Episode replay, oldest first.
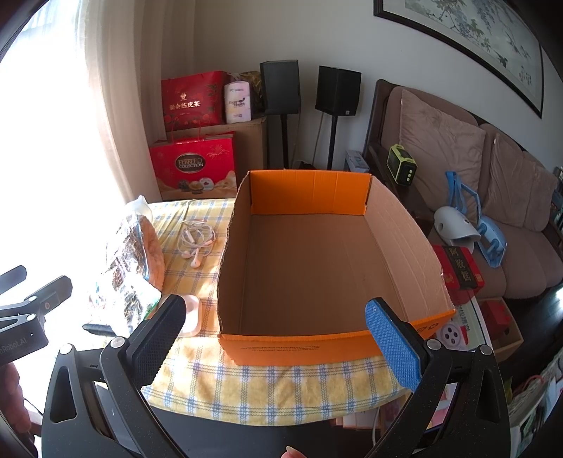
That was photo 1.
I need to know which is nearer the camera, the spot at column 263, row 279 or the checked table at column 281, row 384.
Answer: the checked table at column 281, row 384
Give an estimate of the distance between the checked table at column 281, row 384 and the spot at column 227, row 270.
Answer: 14.2cm
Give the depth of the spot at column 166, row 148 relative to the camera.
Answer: 64.5cm
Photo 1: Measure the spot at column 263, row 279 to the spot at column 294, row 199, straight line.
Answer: 16.9cm
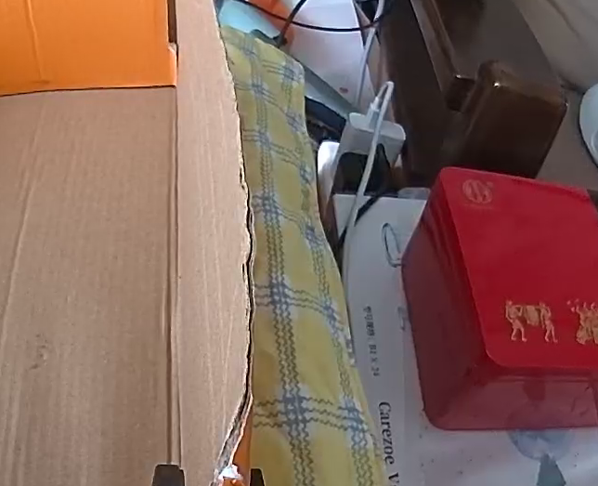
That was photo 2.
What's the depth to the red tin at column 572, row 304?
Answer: 25.1cm
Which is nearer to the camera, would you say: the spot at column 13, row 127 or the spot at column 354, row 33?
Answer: the spot at column 13, row 127
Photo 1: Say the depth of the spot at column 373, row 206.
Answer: 38.3cm
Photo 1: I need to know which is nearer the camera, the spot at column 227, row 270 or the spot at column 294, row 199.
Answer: the spot at column 227, row 270
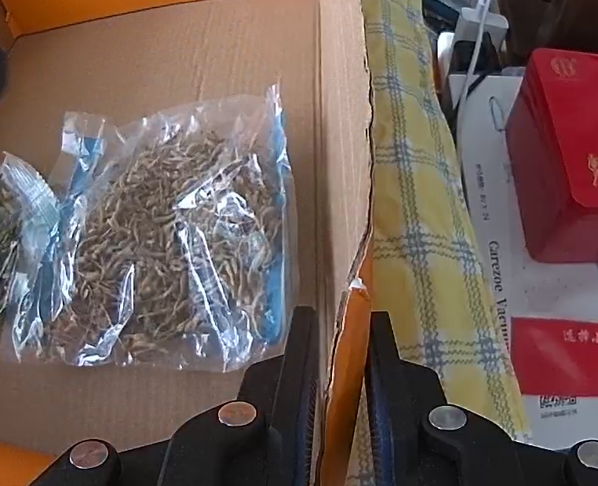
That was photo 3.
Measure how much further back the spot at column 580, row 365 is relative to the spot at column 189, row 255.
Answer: 5.4cm
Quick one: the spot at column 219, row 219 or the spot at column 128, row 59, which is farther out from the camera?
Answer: the spot at column 128, row 59
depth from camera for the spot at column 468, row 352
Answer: 18.2cm
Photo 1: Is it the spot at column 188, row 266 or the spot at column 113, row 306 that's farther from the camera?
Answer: the spot at column 188, row 266
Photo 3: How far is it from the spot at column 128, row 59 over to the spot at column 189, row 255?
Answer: 14.9cm
